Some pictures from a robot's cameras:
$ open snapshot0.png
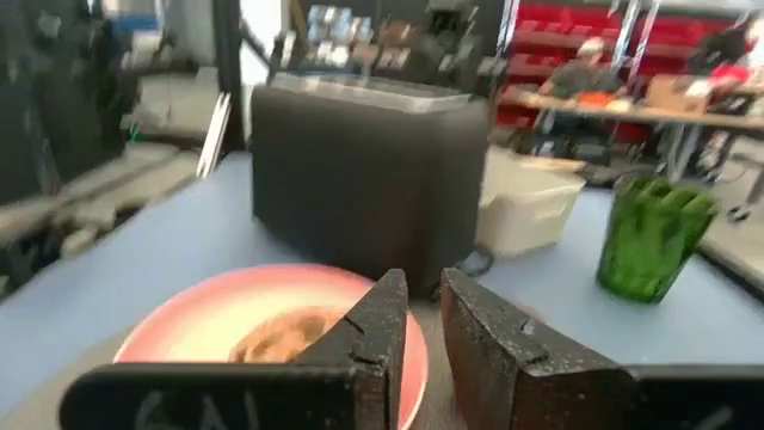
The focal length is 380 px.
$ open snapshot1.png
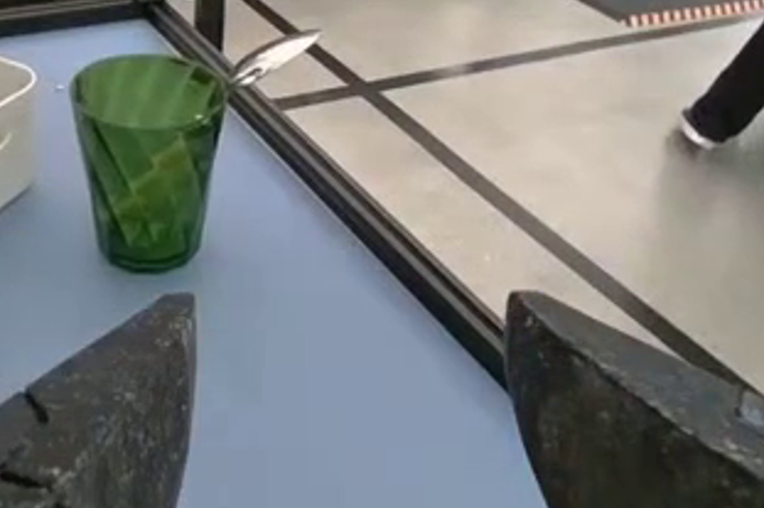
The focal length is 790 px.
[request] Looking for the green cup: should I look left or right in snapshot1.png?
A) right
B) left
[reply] B)
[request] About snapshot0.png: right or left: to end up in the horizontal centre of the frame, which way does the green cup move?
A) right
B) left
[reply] B)
